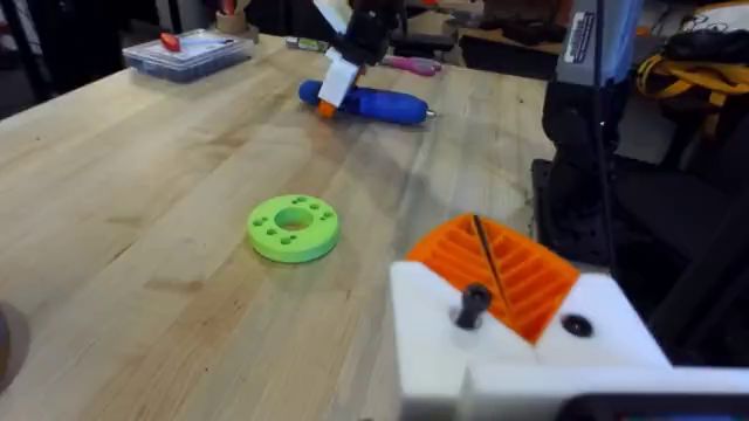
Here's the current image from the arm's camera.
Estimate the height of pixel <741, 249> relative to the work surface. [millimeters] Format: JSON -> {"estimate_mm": 148}
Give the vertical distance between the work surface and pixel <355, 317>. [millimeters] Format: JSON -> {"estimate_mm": 0}
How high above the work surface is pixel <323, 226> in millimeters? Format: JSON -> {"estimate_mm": 20}
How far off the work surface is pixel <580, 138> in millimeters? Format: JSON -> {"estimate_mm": 108}
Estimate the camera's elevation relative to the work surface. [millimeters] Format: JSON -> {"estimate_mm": 276}
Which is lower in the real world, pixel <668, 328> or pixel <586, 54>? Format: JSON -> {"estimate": "pixel <668, 328>"}
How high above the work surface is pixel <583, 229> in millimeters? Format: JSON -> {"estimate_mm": 18}
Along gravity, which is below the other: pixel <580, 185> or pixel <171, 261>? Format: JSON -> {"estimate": "pixel <171, 261>"}
